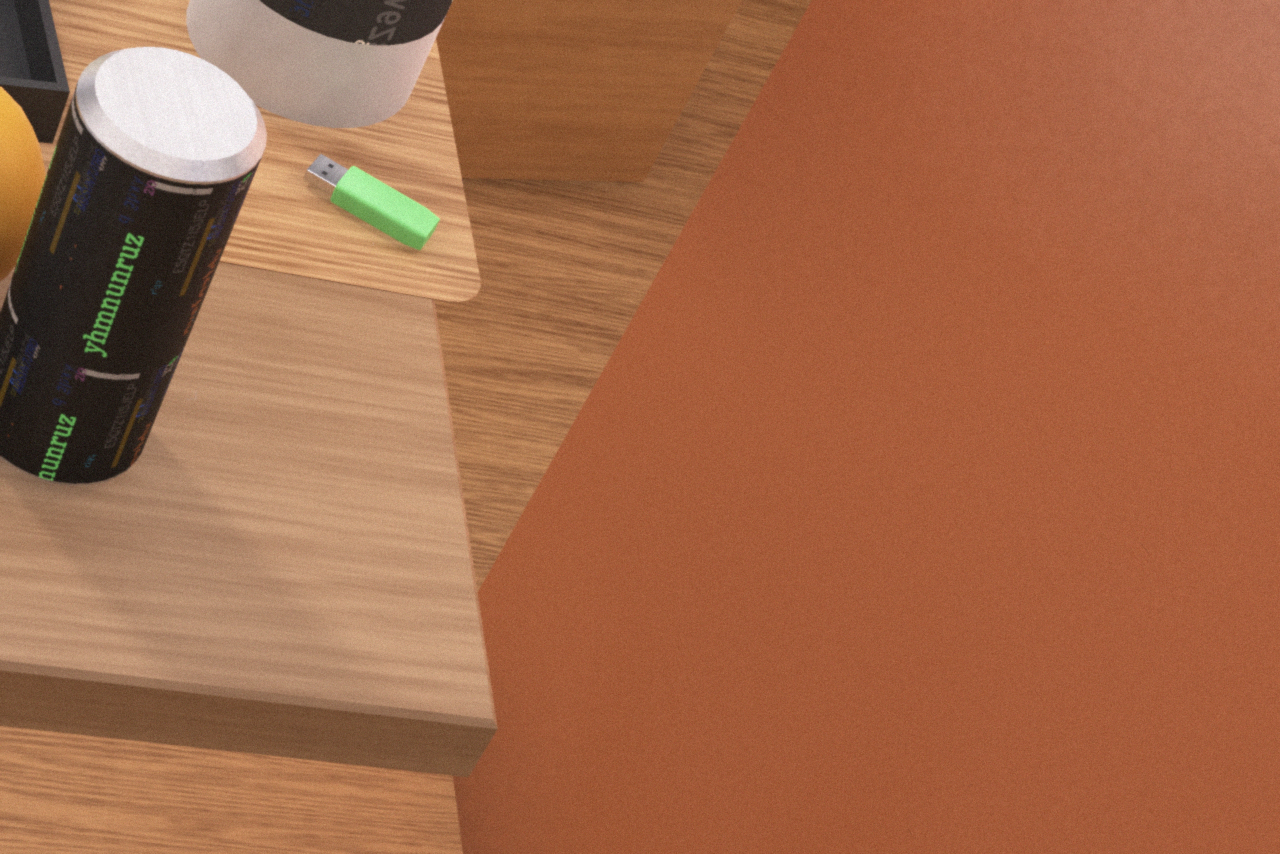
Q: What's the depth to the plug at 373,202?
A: approx. 90.6 cm
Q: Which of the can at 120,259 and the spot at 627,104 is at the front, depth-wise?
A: the can at 120,259
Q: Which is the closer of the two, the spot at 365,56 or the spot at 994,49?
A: the spot at 365,56
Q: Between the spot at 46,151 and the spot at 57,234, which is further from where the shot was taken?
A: the spot at 46,151
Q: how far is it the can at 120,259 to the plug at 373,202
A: approx. 20.7 cm
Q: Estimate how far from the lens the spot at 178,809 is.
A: approx. 168.0 cm
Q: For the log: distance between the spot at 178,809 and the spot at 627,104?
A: approx. 82.6 cm
